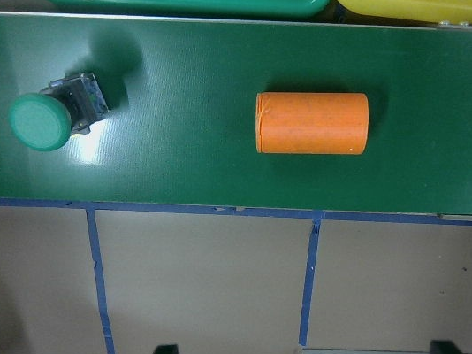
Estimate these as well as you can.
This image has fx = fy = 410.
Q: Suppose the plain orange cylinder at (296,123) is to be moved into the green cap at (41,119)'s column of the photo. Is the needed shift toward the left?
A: yes
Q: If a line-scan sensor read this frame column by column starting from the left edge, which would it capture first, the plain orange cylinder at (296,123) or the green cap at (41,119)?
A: the green cap
